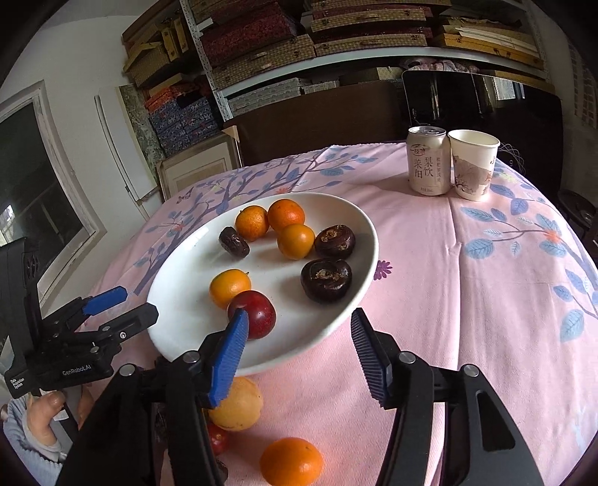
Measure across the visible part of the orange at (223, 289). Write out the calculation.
Physical size: about 4.0 cm
Edge pixels: (211, 299), (245, 273)
Size in pixels = sqrt((245 - 211)^2 + (299 - 273)^2) = 43 px
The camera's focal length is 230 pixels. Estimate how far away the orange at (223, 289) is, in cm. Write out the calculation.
Distance = focal length * physical size / size in pixels = 230 * 4.0 / 43 = 21.4 cm
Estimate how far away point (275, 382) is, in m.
0.16
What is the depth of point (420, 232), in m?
0.23
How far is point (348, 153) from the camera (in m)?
0.46
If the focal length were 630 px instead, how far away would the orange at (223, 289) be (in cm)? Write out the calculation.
Distance = focal length * physical size / size in pixels = 630 * 4.0 / 43 = 58.6 cm
